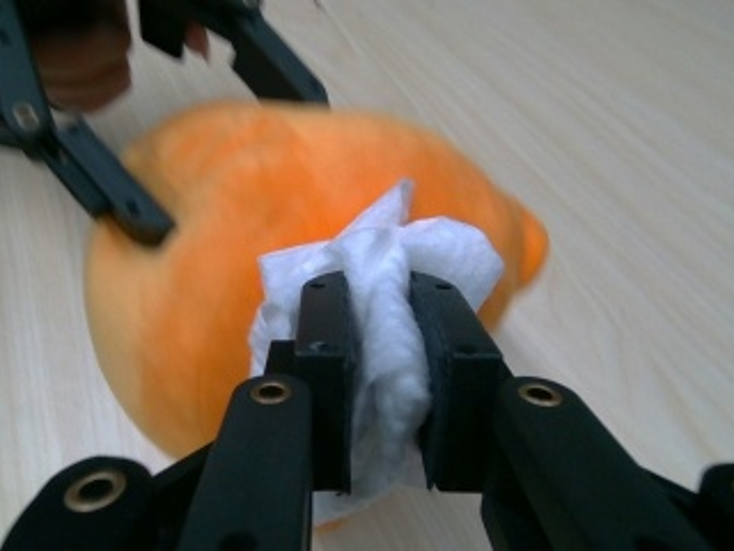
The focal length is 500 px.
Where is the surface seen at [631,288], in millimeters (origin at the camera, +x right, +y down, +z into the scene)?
(120, 6, 237)

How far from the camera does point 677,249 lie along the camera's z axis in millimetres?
254

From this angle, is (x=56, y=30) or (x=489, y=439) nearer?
(x=489, y=439)

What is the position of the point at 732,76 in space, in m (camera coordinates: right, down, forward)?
(0.242, -0.132, 0.351)

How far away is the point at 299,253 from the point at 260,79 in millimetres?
83

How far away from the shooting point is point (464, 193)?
141 mm

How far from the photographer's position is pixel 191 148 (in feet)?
0.451

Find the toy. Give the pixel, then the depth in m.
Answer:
[232, 262], 0.125 m

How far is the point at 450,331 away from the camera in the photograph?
0.076 metres

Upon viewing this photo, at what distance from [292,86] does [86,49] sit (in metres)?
0.085

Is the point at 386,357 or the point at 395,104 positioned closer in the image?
the point at 386,357

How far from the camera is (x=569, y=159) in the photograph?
28.7 centimetres

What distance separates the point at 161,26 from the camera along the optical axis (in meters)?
0.174

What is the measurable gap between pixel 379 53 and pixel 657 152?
0.592 ft

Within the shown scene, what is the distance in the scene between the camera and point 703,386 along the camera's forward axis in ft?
0.689

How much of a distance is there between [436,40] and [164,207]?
0.288m

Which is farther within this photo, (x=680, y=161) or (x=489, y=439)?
(x=680, y=161)

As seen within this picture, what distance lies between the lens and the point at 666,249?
25.3 centimetres

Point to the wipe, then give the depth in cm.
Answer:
[386, 311], 8.6 cm
